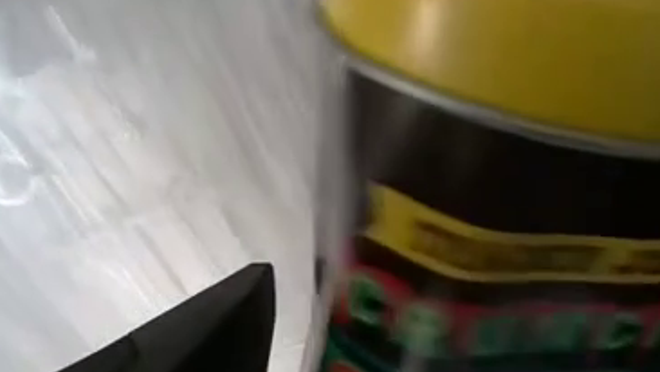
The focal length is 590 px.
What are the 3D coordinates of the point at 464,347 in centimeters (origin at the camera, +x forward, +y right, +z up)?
(6.7, 1.6, -1.9)

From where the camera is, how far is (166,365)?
6.8cm

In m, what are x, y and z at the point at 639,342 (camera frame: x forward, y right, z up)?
(0.069, 0.038, -0.019)

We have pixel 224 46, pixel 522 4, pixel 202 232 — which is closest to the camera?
pixel 522 4

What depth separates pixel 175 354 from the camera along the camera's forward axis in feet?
0.23

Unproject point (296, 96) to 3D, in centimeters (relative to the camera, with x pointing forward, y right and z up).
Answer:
(10.3, -0.6, 1.5)

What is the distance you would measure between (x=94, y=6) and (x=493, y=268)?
8.4cm

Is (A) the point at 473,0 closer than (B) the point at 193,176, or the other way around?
(A) the point at 473,0

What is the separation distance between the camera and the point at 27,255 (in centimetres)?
14.7

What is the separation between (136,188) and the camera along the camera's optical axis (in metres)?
0.12

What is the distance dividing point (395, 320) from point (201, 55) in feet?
0.20

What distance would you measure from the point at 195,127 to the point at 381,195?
2.31 inches

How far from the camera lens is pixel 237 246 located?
12.4 cm

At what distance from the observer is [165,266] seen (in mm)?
134

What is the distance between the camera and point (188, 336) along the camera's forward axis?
7.5 cm

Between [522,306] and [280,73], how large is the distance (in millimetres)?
58

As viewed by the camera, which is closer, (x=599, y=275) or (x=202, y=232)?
(x=599, y=275)

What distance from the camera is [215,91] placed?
0.11m

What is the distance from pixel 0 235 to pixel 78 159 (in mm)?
37

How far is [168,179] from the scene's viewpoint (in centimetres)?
12.1

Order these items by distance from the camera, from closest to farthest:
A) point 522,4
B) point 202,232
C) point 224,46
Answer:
1. point 522,4
2. point 224,46
3. point 202,232

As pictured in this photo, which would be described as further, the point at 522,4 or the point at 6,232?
the point at 6,232

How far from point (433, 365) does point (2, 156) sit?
0.354ft
